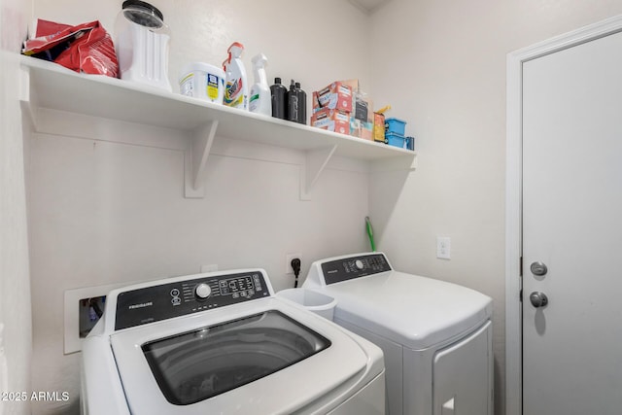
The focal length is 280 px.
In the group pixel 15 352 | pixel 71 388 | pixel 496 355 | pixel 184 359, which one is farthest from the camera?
pixel 496 355

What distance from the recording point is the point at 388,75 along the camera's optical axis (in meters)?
2.04

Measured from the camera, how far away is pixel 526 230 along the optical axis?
1411mm

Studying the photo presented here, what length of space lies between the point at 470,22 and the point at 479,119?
58 centimetres

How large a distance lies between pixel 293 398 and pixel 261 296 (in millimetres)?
592

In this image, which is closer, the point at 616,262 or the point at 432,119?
the point at 616,262

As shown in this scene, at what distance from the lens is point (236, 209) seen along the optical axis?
56.3 inches

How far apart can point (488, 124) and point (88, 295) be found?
80.0 inches

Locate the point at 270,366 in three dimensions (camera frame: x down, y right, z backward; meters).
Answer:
(0.44, -0.11, -0.76)

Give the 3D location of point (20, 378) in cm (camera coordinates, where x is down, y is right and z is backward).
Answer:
(38, -65, -62)

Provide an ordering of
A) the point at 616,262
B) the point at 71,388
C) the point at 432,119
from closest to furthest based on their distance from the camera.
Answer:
the point at 71,388, the point at 616,262, the point at 432,119

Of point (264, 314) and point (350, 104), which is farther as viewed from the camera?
point (350, 104)

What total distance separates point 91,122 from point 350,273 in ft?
4.42

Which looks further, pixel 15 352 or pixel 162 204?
pixel 162 204

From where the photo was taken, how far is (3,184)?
48 centimetres

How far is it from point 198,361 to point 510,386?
157cm

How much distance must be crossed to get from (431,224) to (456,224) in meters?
0.15

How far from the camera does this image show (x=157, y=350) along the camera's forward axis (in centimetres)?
80

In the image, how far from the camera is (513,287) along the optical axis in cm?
143

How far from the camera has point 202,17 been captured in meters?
1.34

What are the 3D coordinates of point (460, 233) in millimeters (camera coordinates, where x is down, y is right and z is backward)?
(155, 882, -1641)

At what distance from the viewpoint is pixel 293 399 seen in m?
0.60

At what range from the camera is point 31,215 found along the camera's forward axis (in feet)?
3.05
